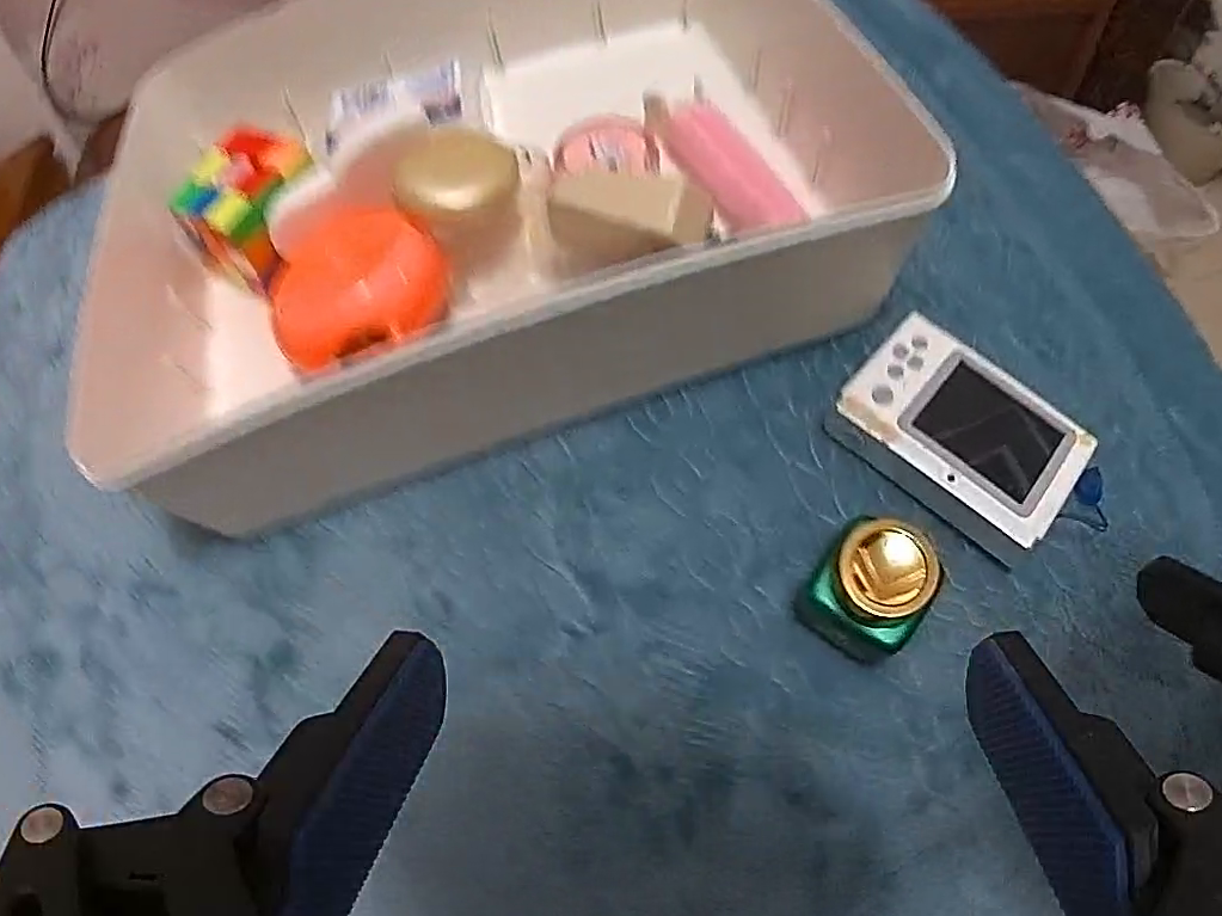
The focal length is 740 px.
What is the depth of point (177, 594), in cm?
24.4
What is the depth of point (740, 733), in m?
0.229
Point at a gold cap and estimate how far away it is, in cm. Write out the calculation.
Position in the image: (885, 563)
Opposite edges: (888, 520), (888, 620)
Apparent size = 620 - 520 = 100 px
Physical size ≈ 3.0 cm
Depth = focal length × physical size / apparent size = 740 × 3.0 / 100 = 22.2 cm
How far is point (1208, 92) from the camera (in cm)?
115.8
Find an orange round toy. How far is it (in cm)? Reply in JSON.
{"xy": [368, 277], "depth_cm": 25.2}
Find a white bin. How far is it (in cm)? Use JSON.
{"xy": [579, 13], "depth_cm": 35.1}
